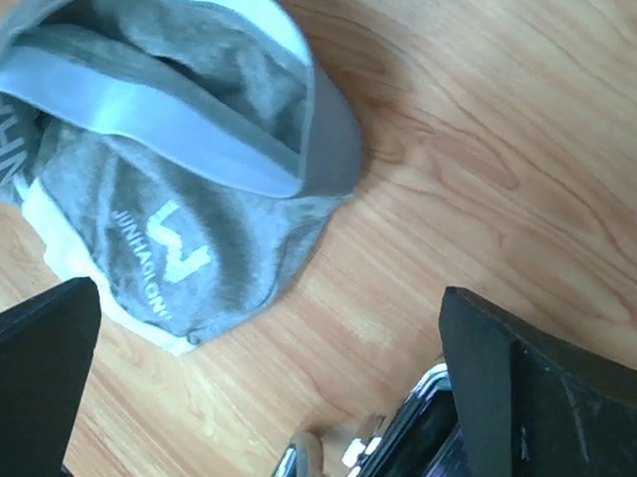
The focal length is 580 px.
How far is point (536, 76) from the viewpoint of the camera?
167 millimetres

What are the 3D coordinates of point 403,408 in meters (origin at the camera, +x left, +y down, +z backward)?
(-0.027, 0.054, -0.189)

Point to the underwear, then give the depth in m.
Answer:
(171, 161), 0.218 m

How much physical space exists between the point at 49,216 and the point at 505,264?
193mm

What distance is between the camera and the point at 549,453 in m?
0.089

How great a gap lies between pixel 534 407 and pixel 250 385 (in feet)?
0.670

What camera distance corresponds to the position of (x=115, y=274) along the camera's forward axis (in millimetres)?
256

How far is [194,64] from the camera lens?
0.213m

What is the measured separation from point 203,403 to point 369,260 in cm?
14.4

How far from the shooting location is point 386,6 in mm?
182

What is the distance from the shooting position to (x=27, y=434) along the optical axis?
10.9 cm

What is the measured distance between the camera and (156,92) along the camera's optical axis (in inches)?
8.41

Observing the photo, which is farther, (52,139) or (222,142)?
(52,139)

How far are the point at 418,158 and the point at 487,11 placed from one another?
0.050m

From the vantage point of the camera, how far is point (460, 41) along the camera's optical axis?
0.174 m

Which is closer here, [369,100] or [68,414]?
[68,414]

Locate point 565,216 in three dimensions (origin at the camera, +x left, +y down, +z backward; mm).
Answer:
(-74, -7, -177)

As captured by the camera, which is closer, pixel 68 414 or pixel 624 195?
pixel 68 414
